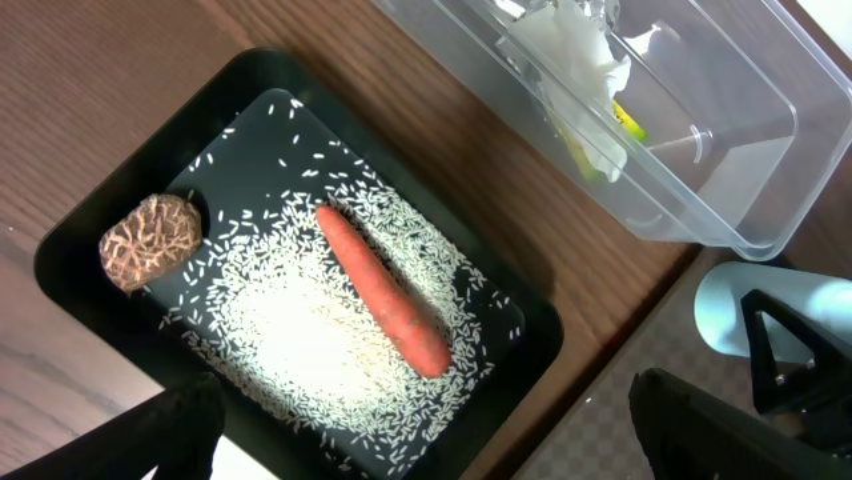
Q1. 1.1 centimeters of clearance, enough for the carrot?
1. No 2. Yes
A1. 1.

